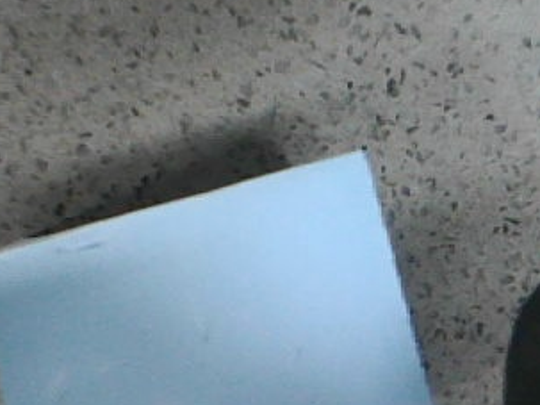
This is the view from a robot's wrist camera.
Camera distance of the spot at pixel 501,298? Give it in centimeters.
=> 19.5 cm
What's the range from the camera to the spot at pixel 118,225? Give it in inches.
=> 4.9 in
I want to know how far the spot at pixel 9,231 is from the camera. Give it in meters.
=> 0.178 m
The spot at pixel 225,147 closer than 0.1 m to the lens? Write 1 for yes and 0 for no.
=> 0
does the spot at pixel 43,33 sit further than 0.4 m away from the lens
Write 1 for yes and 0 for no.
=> 0
